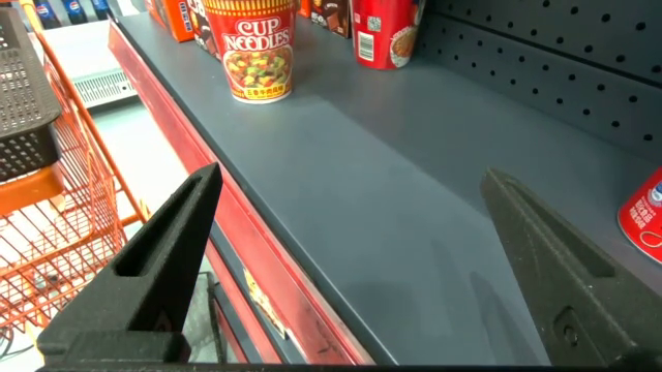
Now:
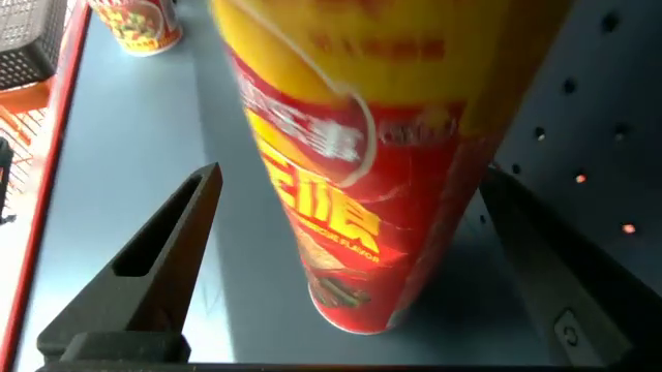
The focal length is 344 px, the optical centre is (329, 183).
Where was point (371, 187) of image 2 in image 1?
out of view
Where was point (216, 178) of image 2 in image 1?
on the gripper
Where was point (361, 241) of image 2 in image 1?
out of view
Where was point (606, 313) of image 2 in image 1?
on the gripper
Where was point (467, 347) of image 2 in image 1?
out of view
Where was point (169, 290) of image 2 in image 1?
on the gripper
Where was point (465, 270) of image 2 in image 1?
out of view
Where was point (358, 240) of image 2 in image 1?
out of view
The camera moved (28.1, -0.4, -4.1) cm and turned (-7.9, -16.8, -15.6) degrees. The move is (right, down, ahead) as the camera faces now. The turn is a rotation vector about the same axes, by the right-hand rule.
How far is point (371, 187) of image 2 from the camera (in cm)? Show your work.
Same point in image 1: out of view, so can't triangulate
Estimated depth ~ 7.5 cm
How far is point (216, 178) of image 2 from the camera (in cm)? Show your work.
Same point in image 1: it moves with the camera, so can't triangulate
Estimated depth ~ 11.9 cm
